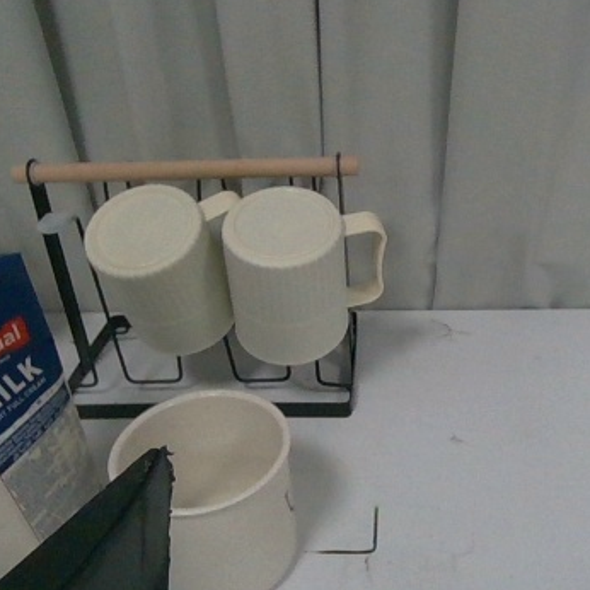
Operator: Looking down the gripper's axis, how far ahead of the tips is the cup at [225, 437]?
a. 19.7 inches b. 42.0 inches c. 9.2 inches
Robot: c.
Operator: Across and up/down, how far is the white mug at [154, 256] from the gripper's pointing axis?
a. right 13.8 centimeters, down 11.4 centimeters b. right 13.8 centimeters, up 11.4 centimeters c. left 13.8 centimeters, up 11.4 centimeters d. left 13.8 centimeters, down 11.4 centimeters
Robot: d.
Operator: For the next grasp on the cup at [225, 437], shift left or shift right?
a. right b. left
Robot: b.
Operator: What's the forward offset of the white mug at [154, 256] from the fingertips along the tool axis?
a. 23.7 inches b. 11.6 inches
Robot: b.
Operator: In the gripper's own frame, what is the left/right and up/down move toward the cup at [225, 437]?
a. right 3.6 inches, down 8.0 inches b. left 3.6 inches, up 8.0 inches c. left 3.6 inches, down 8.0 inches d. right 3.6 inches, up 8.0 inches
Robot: c.
